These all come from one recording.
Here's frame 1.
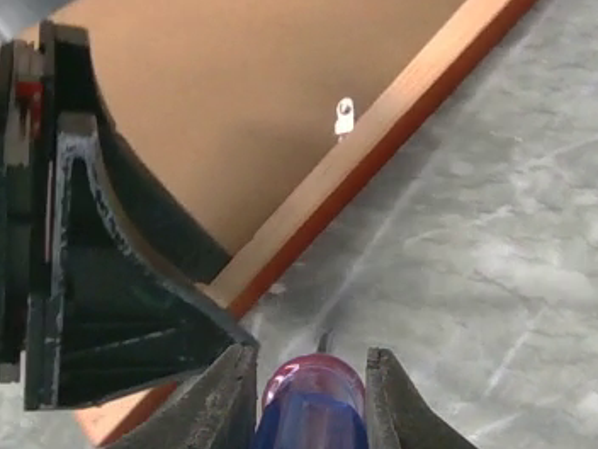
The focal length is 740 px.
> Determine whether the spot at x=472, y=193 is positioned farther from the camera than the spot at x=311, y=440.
yep
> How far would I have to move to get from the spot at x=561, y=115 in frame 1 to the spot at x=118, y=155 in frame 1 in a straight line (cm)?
17.3 cm
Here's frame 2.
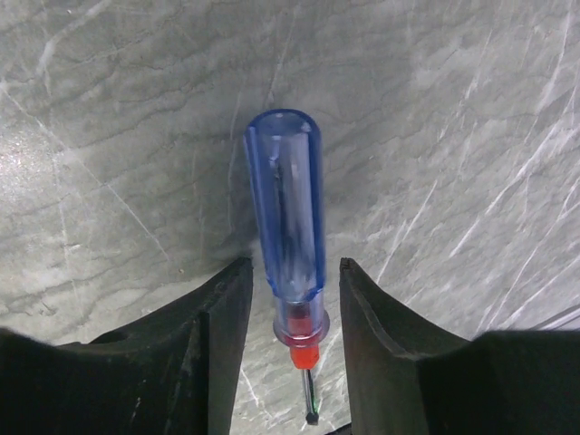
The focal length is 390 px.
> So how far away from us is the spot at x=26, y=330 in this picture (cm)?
13.3 cm
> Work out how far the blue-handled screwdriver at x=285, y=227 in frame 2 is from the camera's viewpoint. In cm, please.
12.4 cm
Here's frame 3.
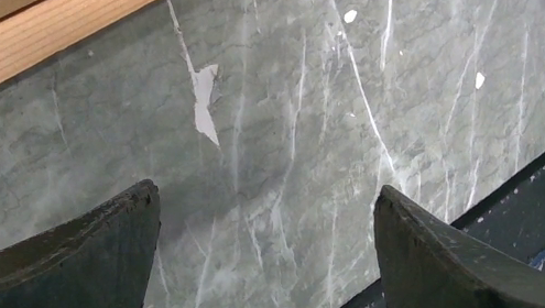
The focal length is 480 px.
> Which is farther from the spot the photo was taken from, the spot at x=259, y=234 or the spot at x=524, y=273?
the spot at x=259, y=234
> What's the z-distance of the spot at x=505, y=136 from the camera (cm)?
30.0 cm
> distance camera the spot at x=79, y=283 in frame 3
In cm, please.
9.3 cm
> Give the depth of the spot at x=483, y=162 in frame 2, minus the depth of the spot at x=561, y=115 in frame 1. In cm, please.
-11.4 cm
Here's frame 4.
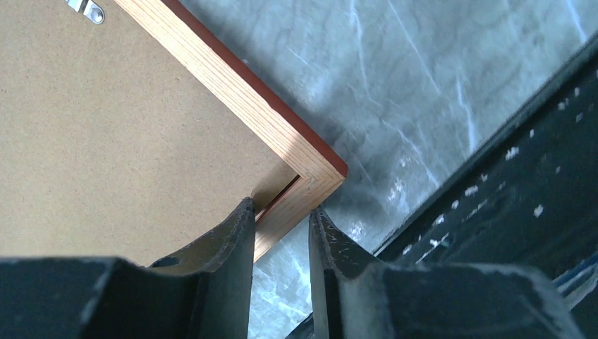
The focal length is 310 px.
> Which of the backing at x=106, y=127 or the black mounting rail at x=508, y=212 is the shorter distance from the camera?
the black mounting rail
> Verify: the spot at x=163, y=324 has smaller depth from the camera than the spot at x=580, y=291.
yep
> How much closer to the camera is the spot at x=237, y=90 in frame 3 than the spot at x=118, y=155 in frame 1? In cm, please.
9.5 cm
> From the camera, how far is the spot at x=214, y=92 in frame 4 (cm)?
13.5 cm
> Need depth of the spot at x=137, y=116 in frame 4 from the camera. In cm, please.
15.3 cm
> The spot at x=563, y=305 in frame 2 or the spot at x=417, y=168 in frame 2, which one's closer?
the spot at x=417, y=168 in frame 2
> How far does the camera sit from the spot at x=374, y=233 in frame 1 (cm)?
31.8 cm
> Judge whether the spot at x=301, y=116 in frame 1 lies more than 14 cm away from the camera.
yep
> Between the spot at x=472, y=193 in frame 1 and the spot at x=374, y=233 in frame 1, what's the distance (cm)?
4.6 cm
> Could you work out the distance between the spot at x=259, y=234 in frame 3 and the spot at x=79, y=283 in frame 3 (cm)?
12.0 cm
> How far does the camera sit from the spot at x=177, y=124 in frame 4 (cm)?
15.2 cm
